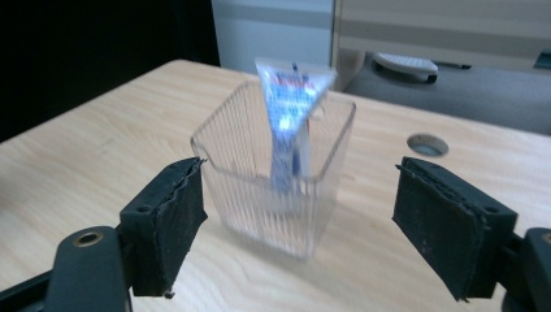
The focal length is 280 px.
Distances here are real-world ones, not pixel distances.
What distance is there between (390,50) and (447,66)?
90.3cm

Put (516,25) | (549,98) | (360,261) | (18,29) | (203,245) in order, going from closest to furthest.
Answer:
1. (360,261)
2. (203,245)
3. (18,29)
4. (516,25)
5. (549,98)

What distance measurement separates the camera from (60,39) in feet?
3.482

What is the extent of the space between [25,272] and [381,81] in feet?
6.182

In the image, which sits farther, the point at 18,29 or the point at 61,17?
the point at 61,17

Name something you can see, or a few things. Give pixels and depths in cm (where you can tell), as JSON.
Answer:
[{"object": "clear ribbed cup", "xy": [277, 195]}, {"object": "tube", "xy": [290, 109], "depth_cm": 22.5}]

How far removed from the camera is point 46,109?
3.568 feet

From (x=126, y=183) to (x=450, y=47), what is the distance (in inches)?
52.31

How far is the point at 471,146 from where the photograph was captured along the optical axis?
0.361 m

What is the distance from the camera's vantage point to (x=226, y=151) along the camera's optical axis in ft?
0.949

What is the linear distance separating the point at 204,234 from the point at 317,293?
0.120 metres

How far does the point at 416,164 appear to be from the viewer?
89 millimetres

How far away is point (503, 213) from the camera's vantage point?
0.062m

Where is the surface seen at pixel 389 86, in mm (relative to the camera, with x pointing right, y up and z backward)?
(707, 429, -1744)

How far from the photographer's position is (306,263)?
0.815ft

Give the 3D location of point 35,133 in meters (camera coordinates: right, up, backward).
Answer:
(-0.379, 0.035, -0.443)

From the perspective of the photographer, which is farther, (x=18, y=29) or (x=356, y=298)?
(x=18, y=29)

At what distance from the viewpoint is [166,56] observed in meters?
1.515
